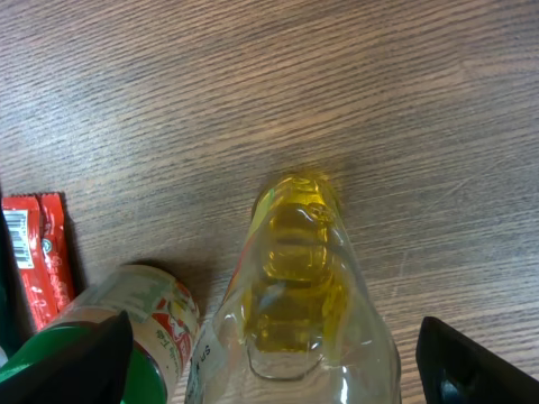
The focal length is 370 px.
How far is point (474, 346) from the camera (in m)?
0.074
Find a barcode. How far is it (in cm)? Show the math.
Location: (16, 217)
Opposite edges: (15, 209), (21, 269)
Size in pixels = √((21 − 15)² + (269 − 209)²) = 60 px
True size ≈ 3.3 cm
Depth = focal length × true size / size in pixels = 370 × 3.3 / 60 = 20.4 cm
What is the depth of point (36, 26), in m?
0.175
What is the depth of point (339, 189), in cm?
18.7
